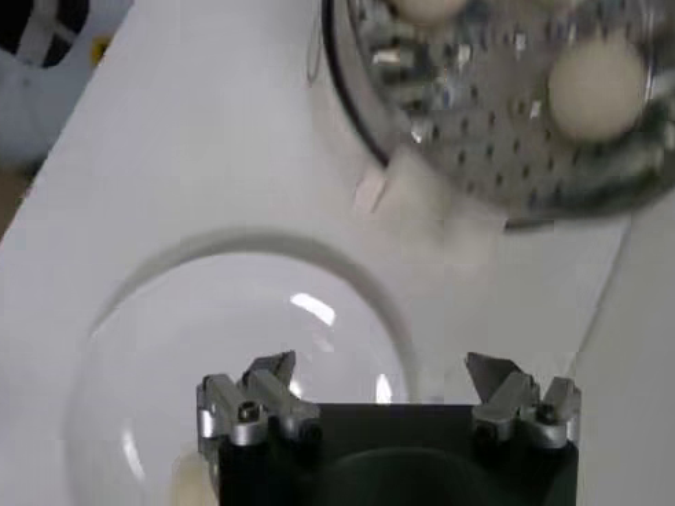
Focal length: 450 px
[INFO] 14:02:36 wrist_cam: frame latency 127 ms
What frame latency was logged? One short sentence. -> The logged frame latency was 127 ms.
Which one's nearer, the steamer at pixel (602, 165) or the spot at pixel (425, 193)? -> the spot at pixel (425, 193)
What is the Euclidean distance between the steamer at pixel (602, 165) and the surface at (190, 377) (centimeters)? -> approx. 41.1 centimetres
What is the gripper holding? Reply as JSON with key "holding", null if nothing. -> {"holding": null}
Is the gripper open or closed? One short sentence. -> The gripper is open.
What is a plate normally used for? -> Serving food
